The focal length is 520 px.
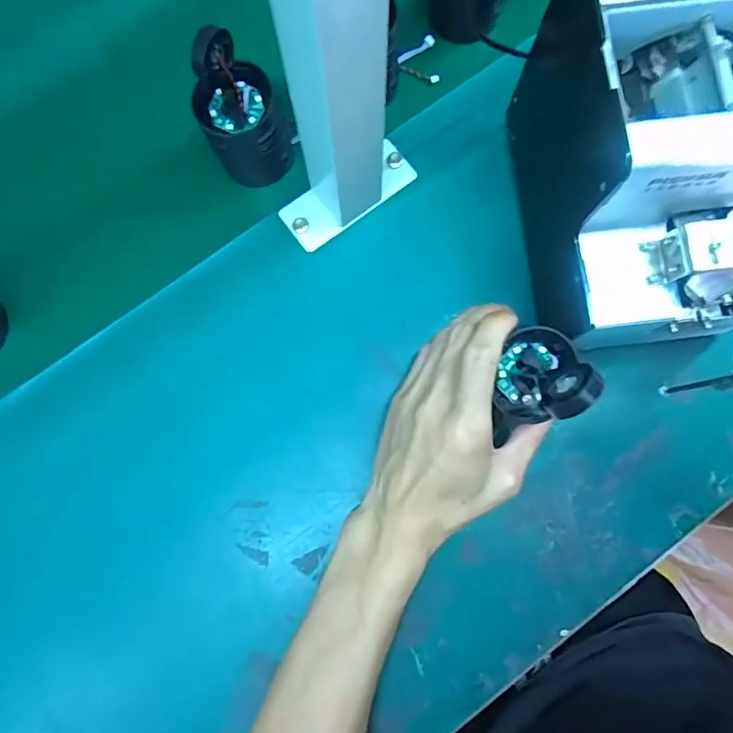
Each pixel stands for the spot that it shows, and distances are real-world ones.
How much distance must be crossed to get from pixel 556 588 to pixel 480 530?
0.06 metres

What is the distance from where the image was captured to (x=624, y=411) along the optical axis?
34.4 cm

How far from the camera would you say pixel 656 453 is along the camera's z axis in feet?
1.12

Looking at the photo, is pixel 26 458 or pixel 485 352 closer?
pixel 485 352

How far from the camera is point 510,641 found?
0.33 m

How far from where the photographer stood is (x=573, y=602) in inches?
13.26

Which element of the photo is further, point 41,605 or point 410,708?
point 41,605

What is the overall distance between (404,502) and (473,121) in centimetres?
28.1

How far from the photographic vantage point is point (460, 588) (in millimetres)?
333

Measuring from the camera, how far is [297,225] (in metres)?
0.38

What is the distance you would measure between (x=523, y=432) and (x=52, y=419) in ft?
1.04

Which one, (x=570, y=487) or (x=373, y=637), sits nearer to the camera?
(x=373, y=637)

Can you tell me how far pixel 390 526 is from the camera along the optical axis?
301mm

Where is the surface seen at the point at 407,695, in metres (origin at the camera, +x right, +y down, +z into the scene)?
(0.025, 0.203, 0.322)

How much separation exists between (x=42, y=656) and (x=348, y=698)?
0.698 ft

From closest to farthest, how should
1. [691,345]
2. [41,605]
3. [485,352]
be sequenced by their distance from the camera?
[485,352] < [691,345] < [41,605]

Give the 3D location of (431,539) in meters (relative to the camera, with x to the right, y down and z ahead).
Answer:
(0.037, 0.099, 0.300)

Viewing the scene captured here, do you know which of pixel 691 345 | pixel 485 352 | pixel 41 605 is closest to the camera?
pixel 485 352

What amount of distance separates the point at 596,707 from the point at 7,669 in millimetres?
389

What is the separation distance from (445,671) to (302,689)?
93 millimetres

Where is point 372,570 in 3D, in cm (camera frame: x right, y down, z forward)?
(0.4, 11.6, 29.7)

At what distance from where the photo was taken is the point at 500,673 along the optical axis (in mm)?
327

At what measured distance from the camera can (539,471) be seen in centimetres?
34.5
